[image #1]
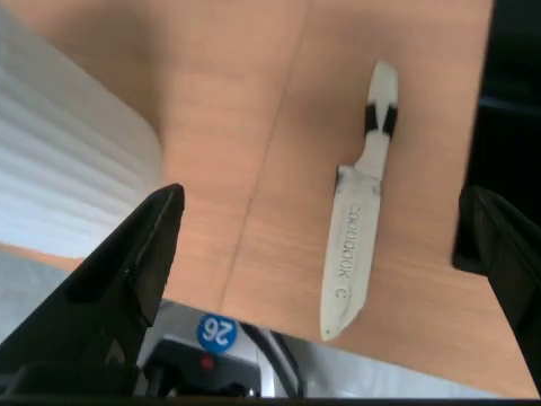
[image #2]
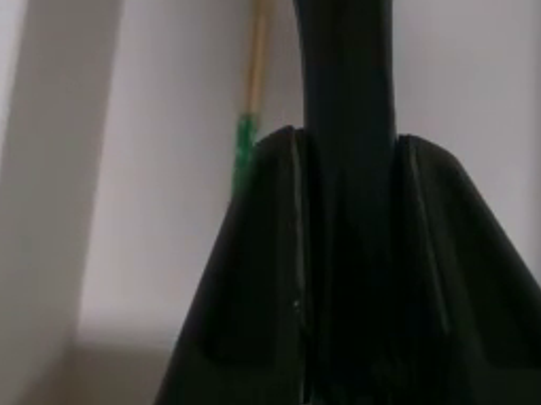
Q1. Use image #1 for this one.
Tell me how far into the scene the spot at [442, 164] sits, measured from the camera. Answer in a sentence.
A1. The spot at [442, 164] sits about 36.0 centimeters away.

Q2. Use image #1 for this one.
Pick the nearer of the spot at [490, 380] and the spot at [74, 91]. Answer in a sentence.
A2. I'd say the spot at [74, 91].

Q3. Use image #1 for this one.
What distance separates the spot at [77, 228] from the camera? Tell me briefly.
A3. Somewhere near 31.0 centimeters.

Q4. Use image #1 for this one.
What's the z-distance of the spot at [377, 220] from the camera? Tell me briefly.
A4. Somewhere near 35.5 centimeters.

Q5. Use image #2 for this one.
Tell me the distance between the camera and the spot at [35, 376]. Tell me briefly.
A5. Somewhere near 42.6 centimeters.

